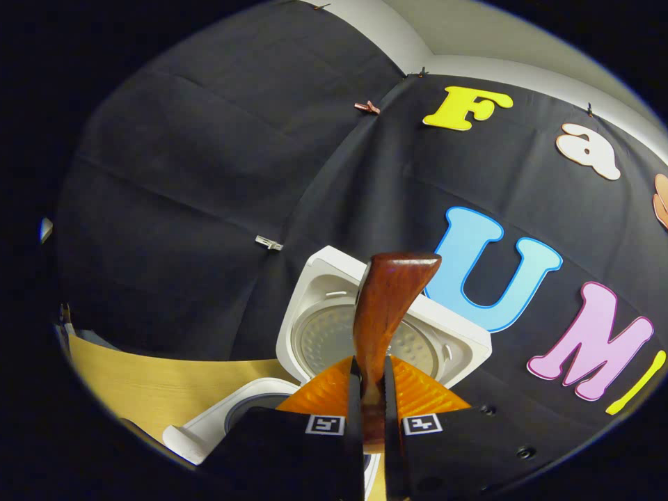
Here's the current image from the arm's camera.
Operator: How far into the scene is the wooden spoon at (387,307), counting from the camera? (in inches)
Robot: 3.6
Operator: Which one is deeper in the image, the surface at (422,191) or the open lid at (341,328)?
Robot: surface at (422,191)
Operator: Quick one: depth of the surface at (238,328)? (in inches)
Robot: 31.4
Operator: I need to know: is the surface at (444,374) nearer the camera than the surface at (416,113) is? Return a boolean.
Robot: True
